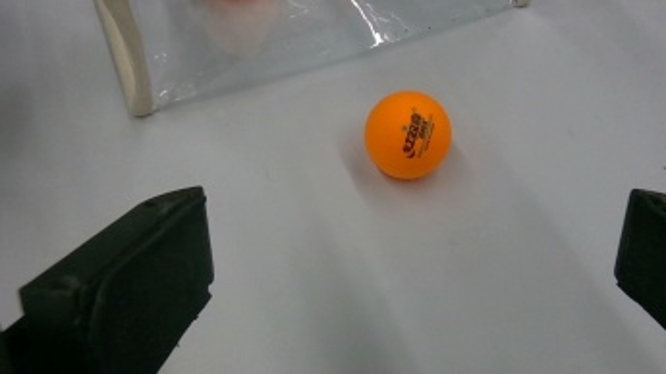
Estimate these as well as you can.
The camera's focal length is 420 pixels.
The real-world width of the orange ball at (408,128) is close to 37 millimeters.
